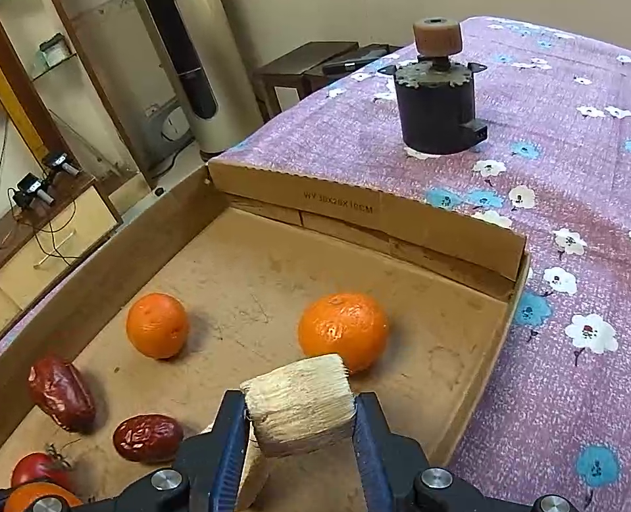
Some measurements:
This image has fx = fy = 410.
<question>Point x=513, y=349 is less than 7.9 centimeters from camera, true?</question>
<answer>No</answer>
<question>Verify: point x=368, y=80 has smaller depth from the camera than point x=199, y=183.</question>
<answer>No</answer>
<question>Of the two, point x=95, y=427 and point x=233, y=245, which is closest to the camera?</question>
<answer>Point x=95, y=427</answer>
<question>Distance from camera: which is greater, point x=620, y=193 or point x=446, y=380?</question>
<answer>Point x=620, y=193</answer>
